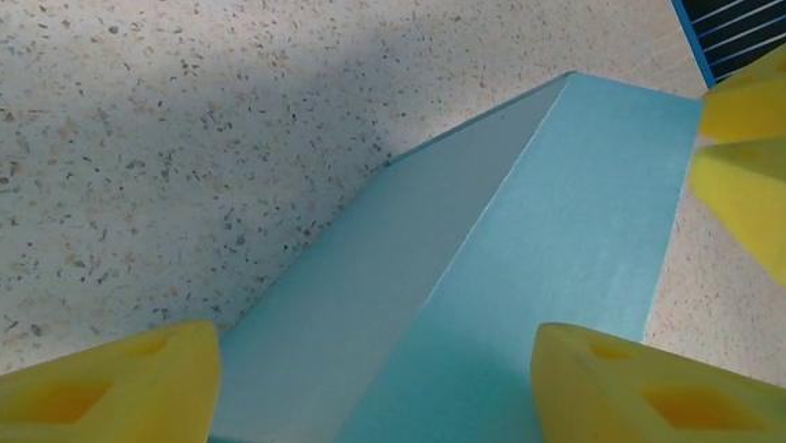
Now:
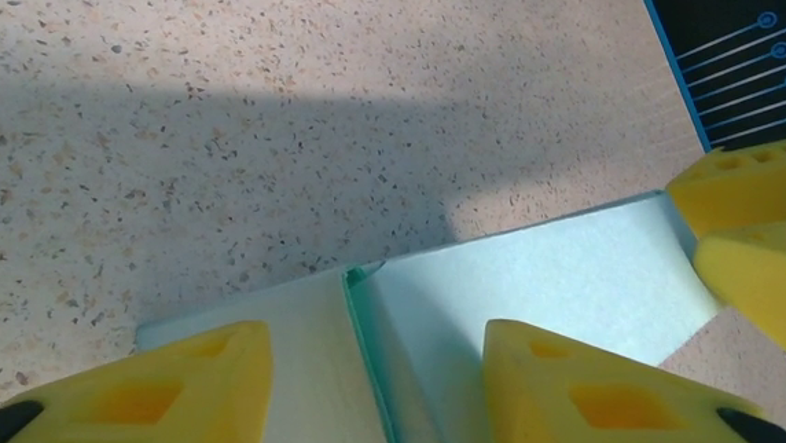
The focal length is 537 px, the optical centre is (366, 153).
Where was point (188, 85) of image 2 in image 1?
[183, 62]
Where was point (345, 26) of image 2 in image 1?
[338, 1]
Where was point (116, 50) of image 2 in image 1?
[113, 31]
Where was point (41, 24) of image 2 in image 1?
[42, 8]
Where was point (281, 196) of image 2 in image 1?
[275, 165]
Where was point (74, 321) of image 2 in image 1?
[82, 279]
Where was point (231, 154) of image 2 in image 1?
[226, 126]
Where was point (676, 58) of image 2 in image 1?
[691, 22]
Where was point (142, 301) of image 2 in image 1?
[144, 263]
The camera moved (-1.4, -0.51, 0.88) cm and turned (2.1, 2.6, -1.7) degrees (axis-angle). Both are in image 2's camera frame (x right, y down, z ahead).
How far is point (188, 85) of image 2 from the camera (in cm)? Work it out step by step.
Same point in image 1: (183, 62)
Lens distortion: small
Corrected for the turn = (183, 62) rotated by (-2.1, -2.6, 1.7) degrees = (159, 75)
Shift in x = 159 - 188 = -29 px
Pixels from centre = 159 - 366 = -207 px
Depth = (focal length × move right - pixels from centre × move ahead) / shift = (537 × (-1.4) - (-207) × 0.88) / (-29) = (-751.8 - (-182.16)) / (-29) = -569.64 / (-29) = 19.6 cm
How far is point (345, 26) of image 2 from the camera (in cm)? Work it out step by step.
Same point in image 1: (338, 1)
Lens distortion: small
Corrected for the turn = (338, 1) rotated by (-2.1, -2.6, 1.7) degrees = (318, 20)
Shift in x = 318 - 345 = -27 px
Pixels from centre = 318 - 366 = -48 px
Depth = (focal length × move right - pixels from centre × move ahead) / shift = (537 × (-1.4) - (-48) × 0.88) / (-27) = (-751.8 - (-42.24)) / (-27) = -709.56 / (-27) = 26.3 cm
